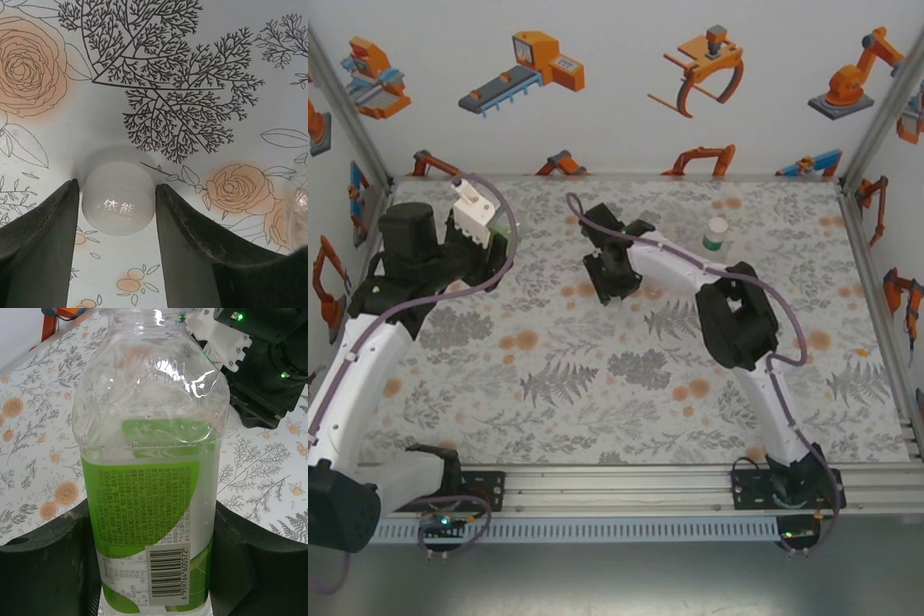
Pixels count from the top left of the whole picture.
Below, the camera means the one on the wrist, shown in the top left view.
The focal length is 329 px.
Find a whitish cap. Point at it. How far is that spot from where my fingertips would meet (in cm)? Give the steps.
Where the fingertips would meet: pixel (115, 188), depth ≈ 14.9 cm
Whitish cap: pixel (118, 201), depth ≈ 13.8 cm
Ahead = object depth − fingertip depth = 13.8 − 14.9 = -1.1 cm
Right of the fingertips ≈ 0.1 cm
Down from the fingertips ≈ 0.4 cm
Straight-line distance = √(ahead² + right² + down²) = √((-1.1)² + 0.1² + 0.4²) = 1.2 cm
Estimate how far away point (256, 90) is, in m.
0.125
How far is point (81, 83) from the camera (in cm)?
12.7
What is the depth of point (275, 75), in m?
0.122
